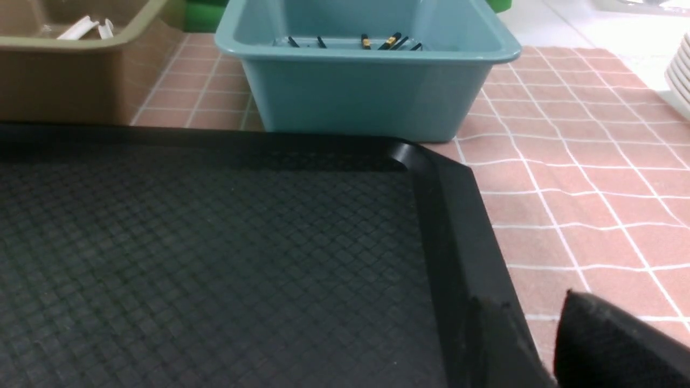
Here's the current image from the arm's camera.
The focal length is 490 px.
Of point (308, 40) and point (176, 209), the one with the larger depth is point (308, 40).
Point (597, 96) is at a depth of 51.2 centimeters.
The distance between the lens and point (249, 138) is 39.7 centimeters.
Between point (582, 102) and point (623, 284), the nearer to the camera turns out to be point (623, 284).
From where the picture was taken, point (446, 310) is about 27.3 centimeters away.
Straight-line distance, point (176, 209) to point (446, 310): 19.6 centimeters.
